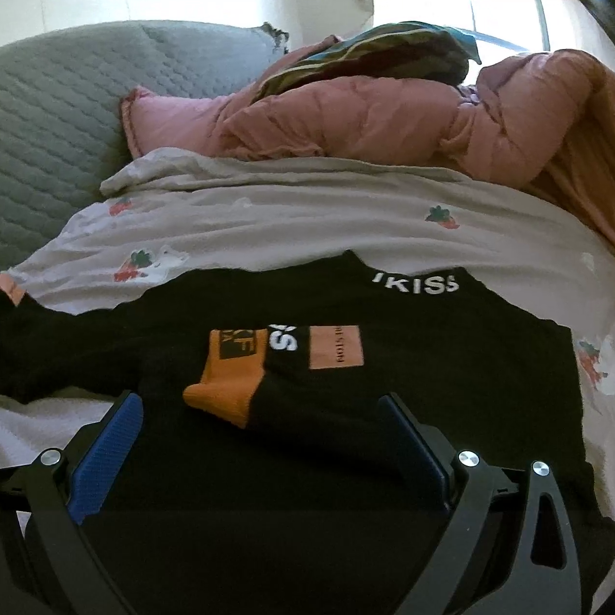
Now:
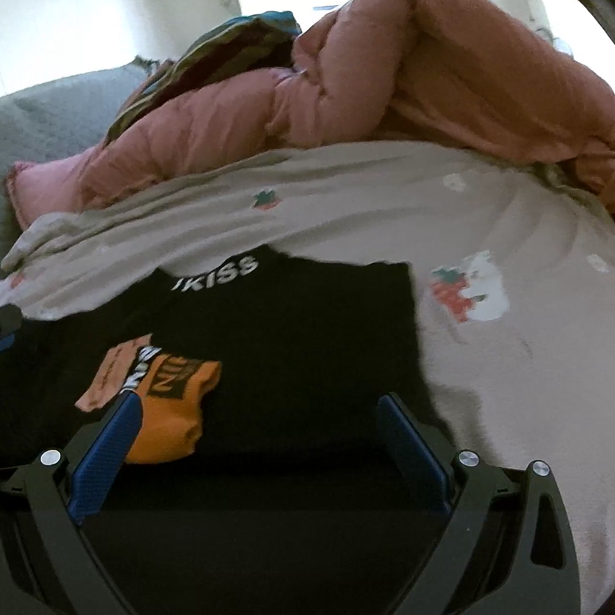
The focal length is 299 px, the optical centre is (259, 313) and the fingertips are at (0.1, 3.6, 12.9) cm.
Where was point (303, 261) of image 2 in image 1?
[496, 297]
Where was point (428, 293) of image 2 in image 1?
[578, 359]
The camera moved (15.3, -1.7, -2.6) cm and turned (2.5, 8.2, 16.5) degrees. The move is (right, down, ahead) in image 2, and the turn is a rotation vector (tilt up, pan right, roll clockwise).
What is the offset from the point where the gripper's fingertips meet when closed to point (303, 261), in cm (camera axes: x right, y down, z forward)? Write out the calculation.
Match in image 1: (496, 297)
Lens distortion: too large to triangulate
Depth by eye ≈ 29.3 cm
Right of the camera = (x - centre x) · depth / focal length = (303 - 259) · 29.3 / 299 = 4.3 cm
Down from the camera = (y - centre y) · depth / focal length = (261 - 313) · 29.3 / 299 = -5.1 cm
From the fingertips = (right, down, depth) - fingertips = (4.3, -5.1, 29.3) - (0.1, 3.6, 12.9) = (4.2, -8.7, 16.4) cm
Between the fingers? no
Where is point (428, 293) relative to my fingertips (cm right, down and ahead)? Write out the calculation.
Match in image 1: (578, 359)
Lens distortion: too large to triangulate
Depth by eye ≈ 23.5 cm
Right of the camera ≈ 15.1 cm
Down from the camera ≈ -1.7 cm
From the fingertips = (right, down, depth) - fingertips = (15.1, -1.7, 23.5) - (0.1, 3.6, 12.9) = (15.0, -5.3, 10.6) cm
Between the fingers? no
